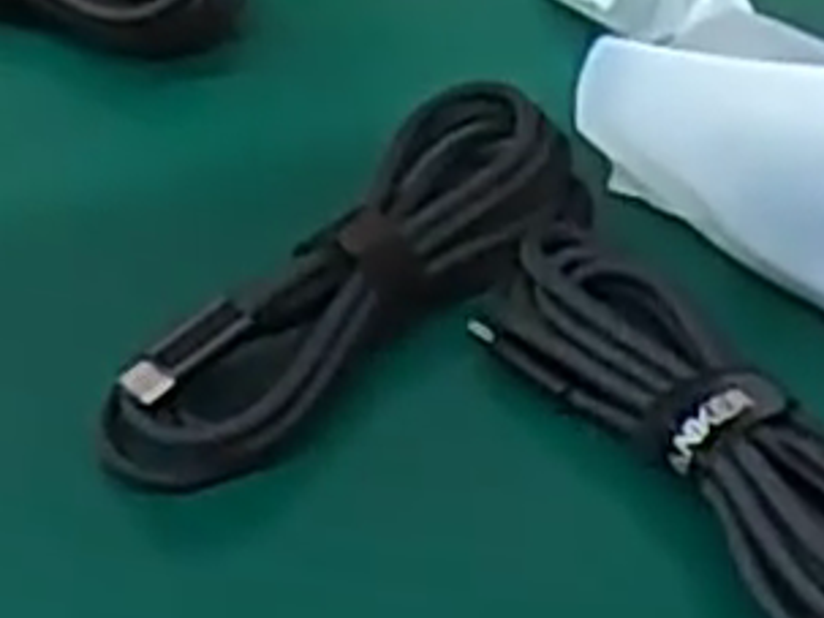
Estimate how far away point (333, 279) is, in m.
0.37
